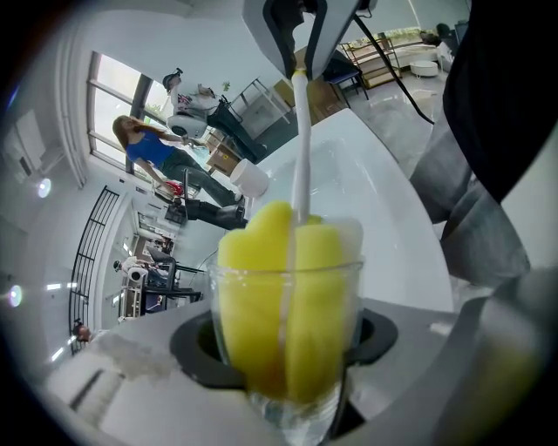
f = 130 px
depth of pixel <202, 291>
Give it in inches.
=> 57.4 in
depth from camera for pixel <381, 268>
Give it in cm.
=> 16.4 cm
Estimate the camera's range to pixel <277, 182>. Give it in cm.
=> 36.3 cm
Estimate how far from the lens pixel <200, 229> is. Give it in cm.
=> 230.7 cm
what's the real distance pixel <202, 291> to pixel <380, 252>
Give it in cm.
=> 191.9 cm
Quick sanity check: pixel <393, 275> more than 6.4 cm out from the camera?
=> yep
